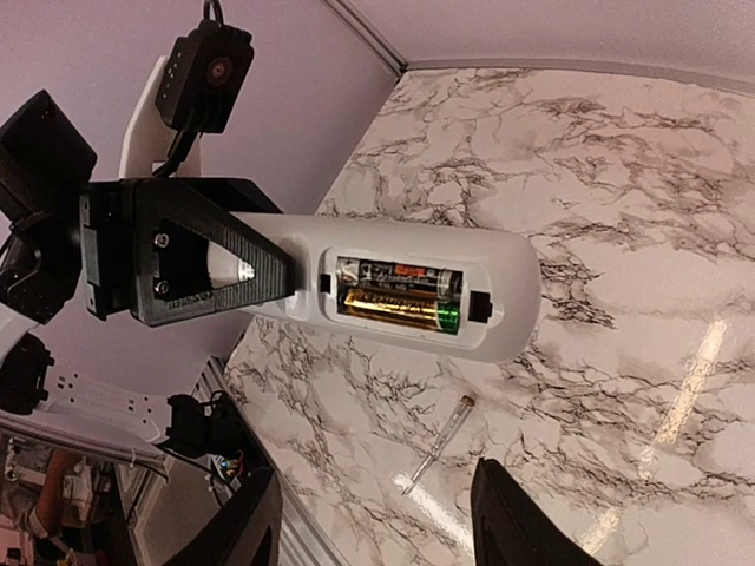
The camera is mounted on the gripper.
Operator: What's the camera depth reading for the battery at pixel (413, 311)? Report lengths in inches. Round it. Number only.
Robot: 5
